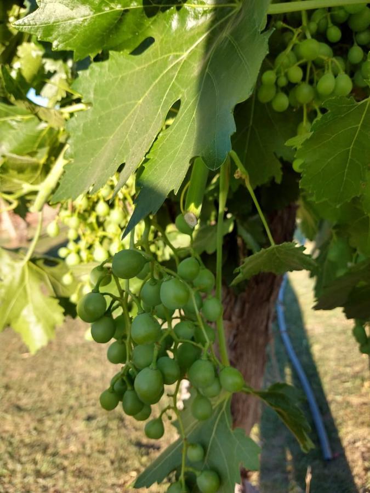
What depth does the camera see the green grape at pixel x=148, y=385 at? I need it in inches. 12.3 inches
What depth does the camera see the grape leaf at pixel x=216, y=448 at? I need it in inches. 14.8 inches
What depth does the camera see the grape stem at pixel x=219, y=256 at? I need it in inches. 14.5 inches
